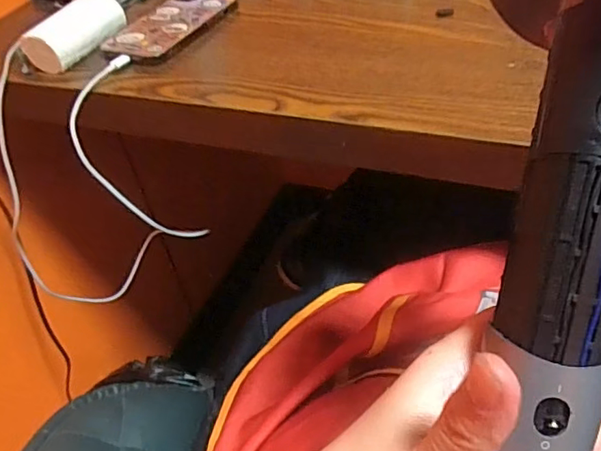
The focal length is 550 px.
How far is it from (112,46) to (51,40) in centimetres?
4.9

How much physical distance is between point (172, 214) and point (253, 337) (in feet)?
1.55

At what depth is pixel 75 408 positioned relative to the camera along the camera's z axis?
479 mm

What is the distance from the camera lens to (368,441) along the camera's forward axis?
0.16 m

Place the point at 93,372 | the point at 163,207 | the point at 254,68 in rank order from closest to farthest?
the point at 254,68 → the point at 93,372 → the point at 163,207

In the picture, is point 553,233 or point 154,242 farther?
point 154,242

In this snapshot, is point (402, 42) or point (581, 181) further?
point (402, 42)

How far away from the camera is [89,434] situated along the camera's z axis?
0.46 metres

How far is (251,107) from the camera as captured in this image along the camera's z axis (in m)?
0.45

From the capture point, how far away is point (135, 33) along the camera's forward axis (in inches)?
21.14

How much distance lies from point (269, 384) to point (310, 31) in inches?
12.79

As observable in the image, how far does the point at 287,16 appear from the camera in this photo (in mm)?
557

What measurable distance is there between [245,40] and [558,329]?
0.44 m

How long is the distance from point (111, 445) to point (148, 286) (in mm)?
484

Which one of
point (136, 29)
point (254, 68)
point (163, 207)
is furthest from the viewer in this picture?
point (163, 207)

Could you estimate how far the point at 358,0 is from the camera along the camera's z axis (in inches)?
23.21

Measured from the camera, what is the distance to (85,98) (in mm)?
486

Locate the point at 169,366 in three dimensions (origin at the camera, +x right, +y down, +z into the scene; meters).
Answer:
(-0.197, 0.216, 0.818)

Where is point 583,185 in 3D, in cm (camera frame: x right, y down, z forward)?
(7.7, -1.0, 14.5)

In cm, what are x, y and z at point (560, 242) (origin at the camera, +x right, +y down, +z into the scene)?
(7.2, 0.5, 14.6)

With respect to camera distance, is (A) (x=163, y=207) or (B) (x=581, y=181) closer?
(B) (x=581, y=181)

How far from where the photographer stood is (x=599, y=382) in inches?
6.02

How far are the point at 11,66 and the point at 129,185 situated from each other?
34.1cm
